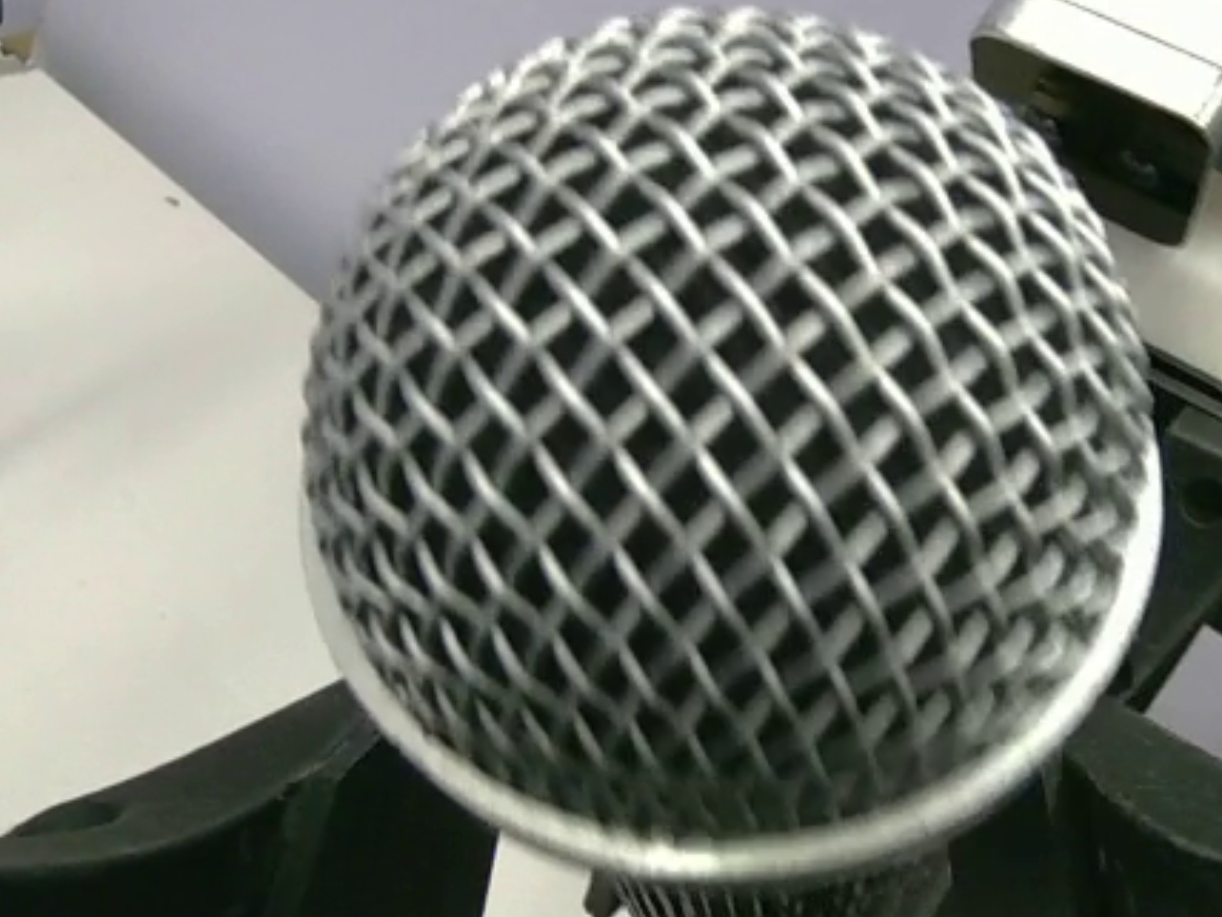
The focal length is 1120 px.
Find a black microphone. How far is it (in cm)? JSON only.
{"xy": [729, 461], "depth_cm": 6.5}
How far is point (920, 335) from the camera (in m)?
0.067
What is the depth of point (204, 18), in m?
0.688
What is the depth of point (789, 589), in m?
0.066
